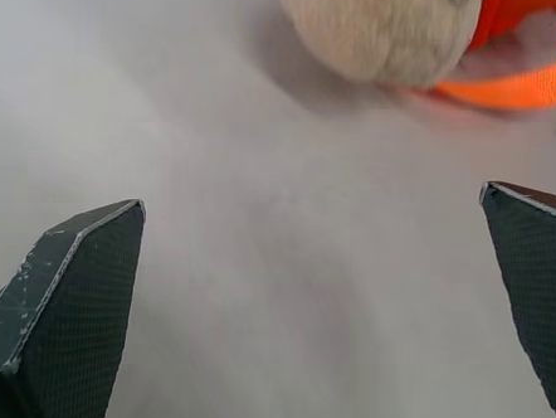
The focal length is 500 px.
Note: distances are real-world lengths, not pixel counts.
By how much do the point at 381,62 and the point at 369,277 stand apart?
0.256 feet

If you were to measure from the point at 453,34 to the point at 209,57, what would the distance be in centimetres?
9.9

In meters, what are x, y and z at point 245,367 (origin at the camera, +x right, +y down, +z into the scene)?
(-0.009, 0.044, 0.139)

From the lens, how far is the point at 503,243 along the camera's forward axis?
0.309 feet

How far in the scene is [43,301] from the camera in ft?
0.20

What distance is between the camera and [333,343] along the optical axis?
14.8 centimetres

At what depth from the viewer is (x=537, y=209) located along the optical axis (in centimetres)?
8.2

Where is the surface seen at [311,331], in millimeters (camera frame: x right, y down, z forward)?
(10, 36, 149)

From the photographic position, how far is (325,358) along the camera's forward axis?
14.6 cm

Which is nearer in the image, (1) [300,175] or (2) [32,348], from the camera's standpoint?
(2) [32,348]

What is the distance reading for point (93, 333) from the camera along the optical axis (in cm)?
7.5

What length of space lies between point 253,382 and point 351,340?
0.03 meters

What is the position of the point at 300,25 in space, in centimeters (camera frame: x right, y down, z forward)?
(0.8, -6.9, 18.3)

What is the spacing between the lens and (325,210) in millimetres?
174

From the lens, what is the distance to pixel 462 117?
0.721ft

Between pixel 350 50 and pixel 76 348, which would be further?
pixel 350 50

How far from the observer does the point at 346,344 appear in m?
0.15

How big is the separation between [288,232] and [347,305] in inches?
1.21

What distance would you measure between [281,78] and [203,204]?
0.08 meters

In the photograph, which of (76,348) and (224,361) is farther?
(224,361)

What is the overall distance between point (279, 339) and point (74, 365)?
0.276 ft
